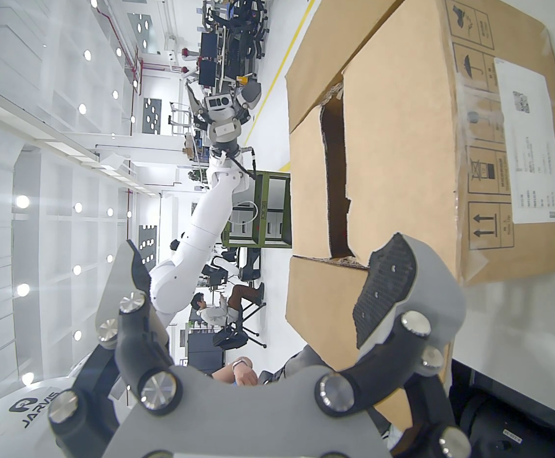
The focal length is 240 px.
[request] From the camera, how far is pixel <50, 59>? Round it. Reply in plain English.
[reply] 11ft.
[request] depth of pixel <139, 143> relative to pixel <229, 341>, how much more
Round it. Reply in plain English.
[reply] 6ft.
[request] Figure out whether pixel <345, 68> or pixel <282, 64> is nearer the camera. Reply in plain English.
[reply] Pixel <345, 68>, by the look of it.
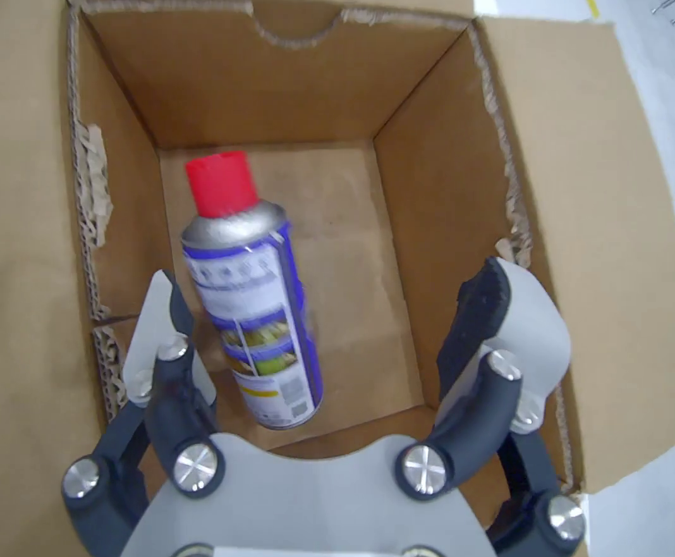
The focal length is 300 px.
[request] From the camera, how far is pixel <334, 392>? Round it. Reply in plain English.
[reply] 1ft.
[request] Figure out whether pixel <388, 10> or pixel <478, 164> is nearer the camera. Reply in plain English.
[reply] Pixel <388, 10>, by the look of it.
